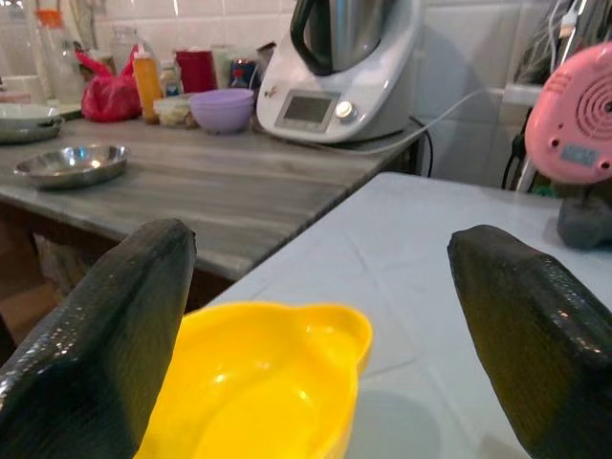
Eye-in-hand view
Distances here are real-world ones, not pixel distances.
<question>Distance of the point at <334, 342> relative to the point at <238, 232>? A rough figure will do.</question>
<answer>approx. 24 cm</answer>
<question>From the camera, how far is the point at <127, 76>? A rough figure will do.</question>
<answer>approx. 104 cm</answer>
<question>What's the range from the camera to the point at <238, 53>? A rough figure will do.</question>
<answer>approx. 107 cm</answer>
